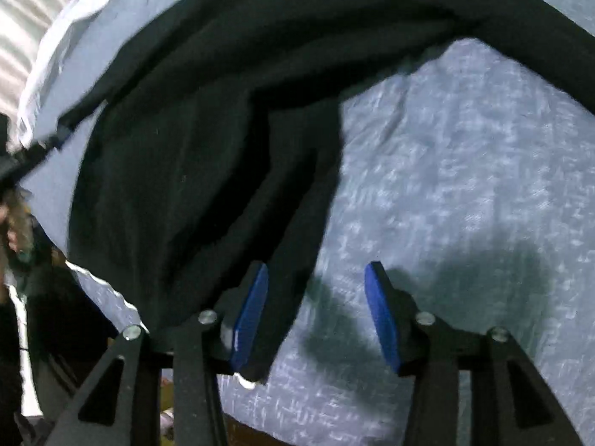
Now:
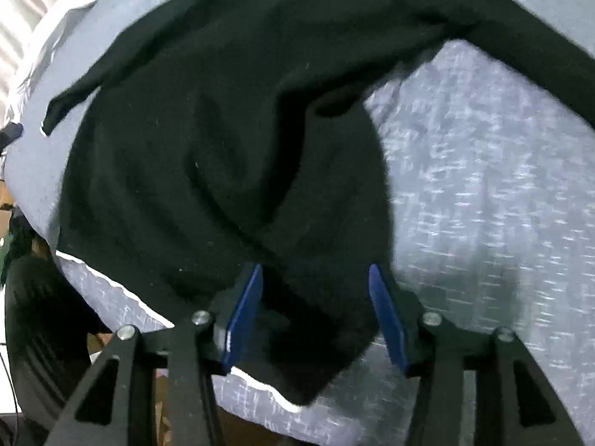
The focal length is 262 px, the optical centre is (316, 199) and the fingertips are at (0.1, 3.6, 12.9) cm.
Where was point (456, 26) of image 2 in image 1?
[463, 22]
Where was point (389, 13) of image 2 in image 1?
[389, 9]
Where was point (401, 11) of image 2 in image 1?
[401, 7]
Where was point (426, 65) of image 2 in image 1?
[434, 67]
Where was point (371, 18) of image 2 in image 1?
[370, 19]
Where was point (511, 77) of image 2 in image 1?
[526, 77]
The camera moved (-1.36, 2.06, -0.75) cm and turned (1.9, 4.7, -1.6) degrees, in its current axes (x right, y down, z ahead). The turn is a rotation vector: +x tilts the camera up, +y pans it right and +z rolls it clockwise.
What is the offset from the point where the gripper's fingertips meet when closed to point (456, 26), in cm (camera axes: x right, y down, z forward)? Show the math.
Same point in image 1: (463, 22)
Lens distortion: too large to triangulate
Estimated depth: about 17.5 cm
Right of the camera: about 12.7 cm
Down from the camera: about -15.8 cm
From the fingertips = (right, down, depth) - fingertips = (12.7, -15.8, 17.5) - (0.1, 3.6, 12.9) = (12.6, -19.4, 4.6) cm
Is that point where the fingertips would close? no
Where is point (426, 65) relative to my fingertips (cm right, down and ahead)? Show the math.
Same point in image 1: (434, 67)
Lens distortion: too large to triangulate
Estimated depth: about 19.7 cm
Right of the camera: about 9.8 cm
Down from the camera: about -12.0 cm
From the fingertips = (right, down, depth) - fingertips = (9.8, -12.0, 19.7) - (0.1, 3.6, 12.9) = (9.7, -15.6, 6.8) cm
Is that point where the fingertips would close? no
